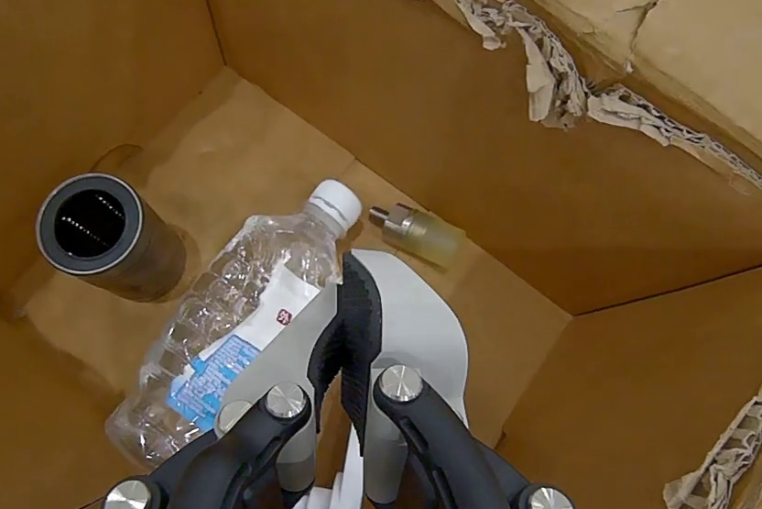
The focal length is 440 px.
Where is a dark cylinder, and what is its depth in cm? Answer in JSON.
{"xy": [99, 232], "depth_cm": 23.3}
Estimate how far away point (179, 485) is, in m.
0.07
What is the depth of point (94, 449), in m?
0.21
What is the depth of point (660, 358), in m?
0.17
